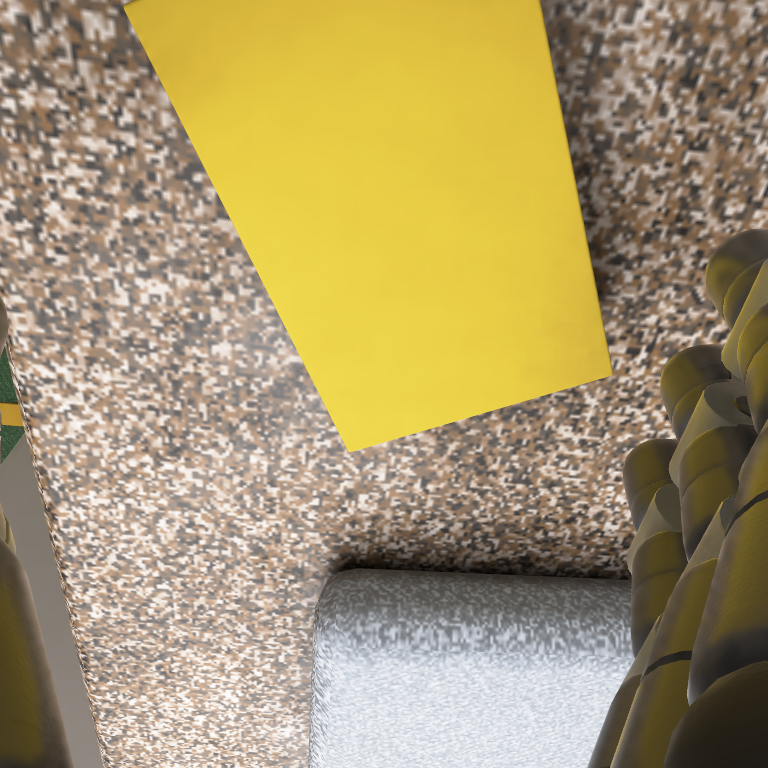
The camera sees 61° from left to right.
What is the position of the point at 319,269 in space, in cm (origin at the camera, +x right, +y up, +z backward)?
(-1.8, 3.2, -18.3)

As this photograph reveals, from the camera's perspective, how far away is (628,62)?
18.2 cm

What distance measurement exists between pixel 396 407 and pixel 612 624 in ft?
0.468

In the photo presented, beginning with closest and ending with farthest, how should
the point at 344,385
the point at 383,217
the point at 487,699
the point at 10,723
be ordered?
the point at 10,723, the point at 383,217, the point at 344,385, the point at 487,699

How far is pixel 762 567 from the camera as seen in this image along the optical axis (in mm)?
60

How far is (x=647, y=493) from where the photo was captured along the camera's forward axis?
0.541ft

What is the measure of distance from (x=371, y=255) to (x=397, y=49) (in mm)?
52

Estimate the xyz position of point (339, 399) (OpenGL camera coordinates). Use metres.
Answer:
(-0.014, -0.005, -0.207)

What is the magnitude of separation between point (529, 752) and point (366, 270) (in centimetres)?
24.6

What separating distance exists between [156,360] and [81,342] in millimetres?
26

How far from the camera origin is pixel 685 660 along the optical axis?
3.35 inches

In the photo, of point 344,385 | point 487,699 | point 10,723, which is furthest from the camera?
point 487,699

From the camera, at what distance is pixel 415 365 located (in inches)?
7.90

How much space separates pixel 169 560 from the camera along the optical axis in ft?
0.955

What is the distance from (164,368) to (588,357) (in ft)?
0.483

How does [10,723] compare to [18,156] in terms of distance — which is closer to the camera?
[10,723]

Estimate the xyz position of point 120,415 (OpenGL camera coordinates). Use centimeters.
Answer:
(-10.0, -1.2, -24.6)

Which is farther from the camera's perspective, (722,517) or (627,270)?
(627,270)

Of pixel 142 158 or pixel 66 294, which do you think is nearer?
pixel 142 158

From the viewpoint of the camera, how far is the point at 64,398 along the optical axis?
242 millimetres

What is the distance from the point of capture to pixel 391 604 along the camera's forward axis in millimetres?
267

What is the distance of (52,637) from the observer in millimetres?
742

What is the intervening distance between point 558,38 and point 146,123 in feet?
0.392
